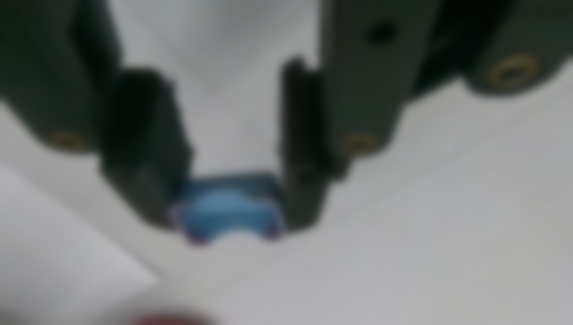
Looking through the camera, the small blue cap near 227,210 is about 11.0 centimeters away.
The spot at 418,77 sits 7.8 centimeters from the camera.
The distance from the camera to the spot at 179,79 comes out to 15.1 centimeters.
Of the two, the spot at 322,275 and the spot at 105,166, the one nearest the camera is the spot at 105,166.
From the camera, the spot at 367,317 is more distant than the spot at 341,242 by 3.7 centimeters.
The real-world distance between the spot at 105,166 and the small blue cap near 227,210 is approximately 3.9 centimeters.
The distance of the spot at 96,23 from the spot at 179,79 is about 7.9 centimeters.
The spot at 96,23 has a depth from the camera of 7.3 centimeters.
